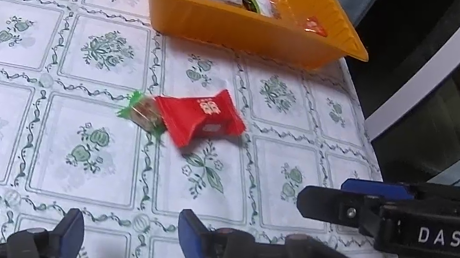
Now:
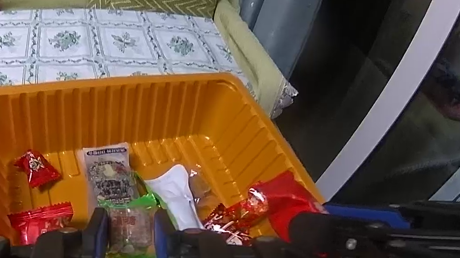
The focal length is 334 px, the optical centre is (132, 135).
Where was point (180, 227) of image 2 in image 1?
[261, 14]
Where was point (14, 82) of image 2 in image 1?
out of view
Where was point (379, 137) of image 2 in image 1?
[414, 103]
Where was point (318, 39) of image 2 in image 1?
[383, 13]
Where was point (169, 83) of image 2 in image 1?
out of view
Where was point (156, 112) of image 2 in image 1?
out of view
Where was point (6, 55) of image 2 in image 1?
out of view
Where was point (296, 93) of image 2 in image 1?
hidden
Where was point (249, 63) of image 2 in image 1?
hidden
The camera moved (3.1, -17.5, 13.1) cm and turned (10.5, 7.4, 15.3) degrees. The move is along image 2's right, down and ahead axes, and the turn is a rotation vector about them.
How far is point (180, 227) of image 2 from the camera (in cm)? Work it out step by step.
Same point in image 1: (261, 14)
Lens distortion: too large to triangulate
Depth ≈ 25.4 cm
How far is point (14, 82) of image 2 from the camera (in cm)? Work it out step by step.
Same point in image 1: out of view, so can't triangulate
Depth ≈ 37.3 cm
